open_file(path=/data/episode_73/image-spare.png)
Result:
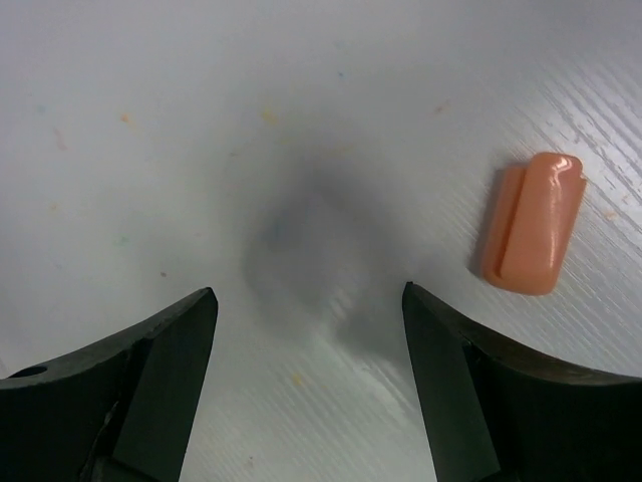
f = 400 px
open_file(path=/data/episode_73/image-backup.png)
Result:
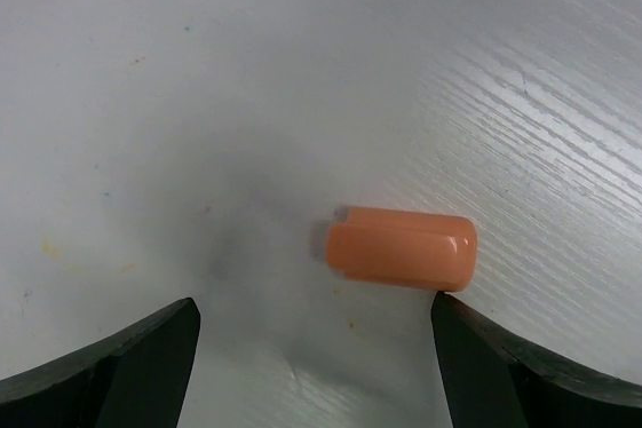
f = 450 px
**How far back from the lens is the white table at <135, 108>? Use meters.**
It's 0.150m away.

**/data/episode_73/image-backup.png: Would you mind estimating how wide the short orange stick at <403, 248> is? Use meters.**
It's about 0.022m across.

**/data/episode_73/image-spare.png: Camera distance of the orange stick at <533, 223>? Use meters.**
Depth: 0.124m.

